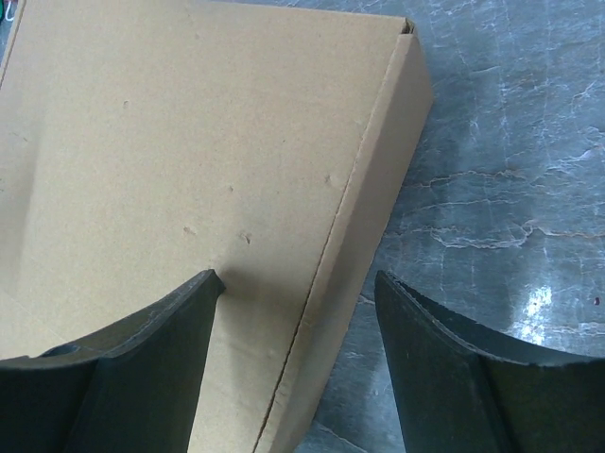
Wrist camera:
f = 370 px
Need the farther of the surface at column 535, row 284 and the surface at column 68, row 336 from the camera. The surface at column 68, row 336.
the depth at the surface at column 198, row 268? Approximately 15.5 centimetres.
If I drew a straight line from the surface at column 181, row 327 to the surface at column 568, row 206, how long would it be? Approximately 15.7 centimetres.
